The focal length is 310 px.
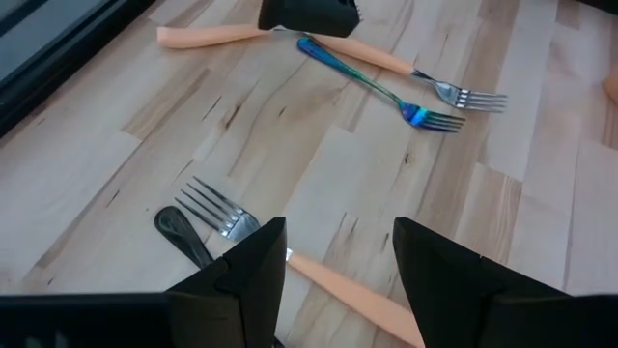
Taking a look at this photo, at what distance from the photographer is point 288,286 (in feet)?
0.721

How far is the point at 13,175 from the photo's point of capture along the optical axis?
0.770 feet

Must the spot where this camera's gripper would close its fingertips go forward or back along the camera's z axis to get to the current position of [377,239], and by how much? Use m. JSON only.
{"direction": "forward", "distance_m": 0.130}

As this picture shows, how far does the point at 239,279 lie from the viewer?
0.208ft

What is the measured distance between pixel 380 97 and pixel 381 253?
0.148m

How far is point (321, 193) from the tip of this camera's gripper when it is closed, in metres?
0.142

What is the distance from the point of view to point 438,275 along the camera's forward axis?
0.075 meters

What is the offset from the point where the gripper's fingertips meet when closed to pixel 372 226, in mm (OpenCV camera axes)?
(37, 20, 134)

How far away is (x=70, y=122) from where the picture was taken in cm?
25.8

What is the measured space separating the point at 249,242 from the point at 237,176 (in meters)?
0.175

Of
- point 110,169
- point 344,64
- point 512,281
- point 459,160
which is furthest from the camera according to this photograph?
point 344,64

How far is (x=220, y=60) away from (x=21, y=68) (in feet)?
0.521

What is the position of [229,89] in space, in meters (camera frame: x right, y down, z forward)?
(-0.076, -0.080, 0.287)

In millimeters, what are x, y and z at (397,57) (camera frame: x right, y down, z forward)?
(88, -123, 321)

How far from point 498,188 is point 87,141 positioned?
34.6 centimetres

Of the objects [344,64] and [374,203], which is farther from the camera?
[344,64]

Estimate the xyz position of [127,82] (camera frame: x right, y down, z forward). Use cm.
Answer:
(-16.6, -8.5, 27.9)

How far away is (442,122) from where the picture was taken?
29.1 cm

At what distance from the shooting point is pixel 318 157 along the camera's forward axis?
265 millimetres

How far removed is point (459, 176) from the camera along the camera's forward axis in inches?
10.59

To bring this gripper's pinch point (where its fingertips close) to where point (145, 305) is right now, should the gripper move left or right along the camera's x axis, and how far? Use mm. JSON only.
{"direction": "left", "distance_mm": 29}

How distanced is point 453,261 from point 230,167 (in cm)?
20.9

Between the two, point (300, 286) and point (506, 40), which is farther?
point (506, 40)

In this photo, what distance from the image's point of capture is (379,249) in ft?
0.777

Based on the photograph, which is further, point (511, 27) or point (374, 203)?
point (511, 27)

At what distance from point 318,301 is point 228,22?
282 millimetres

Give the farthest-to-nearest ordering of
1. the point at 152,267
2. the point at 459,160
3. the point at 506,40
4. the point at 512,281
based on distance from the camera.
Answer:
1. the point at 506,40
2. the point at 459,160
3. the point at 152,267
4. the point at 512,281
